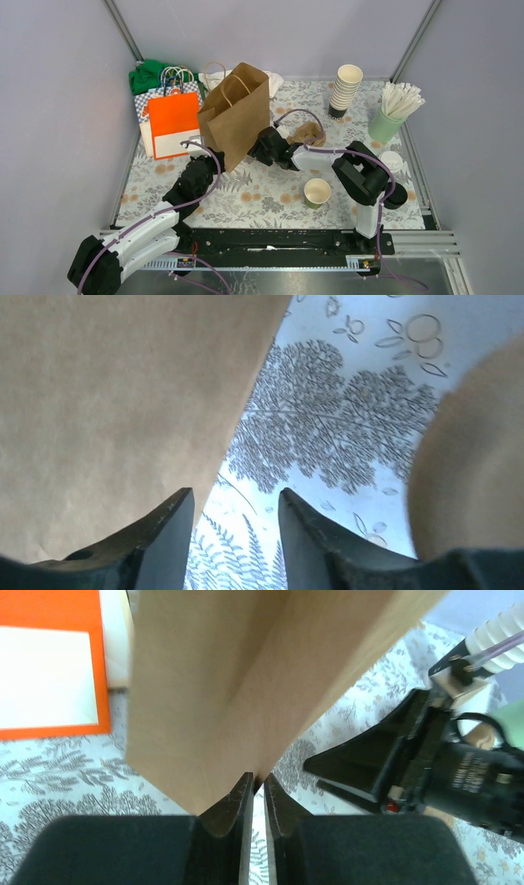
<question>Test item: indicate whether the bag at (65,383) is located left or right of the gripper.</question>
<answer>Left</answer>
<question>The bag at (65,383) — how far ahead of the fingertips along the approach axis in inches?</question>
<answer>Roughly 1.9 inches</answer>
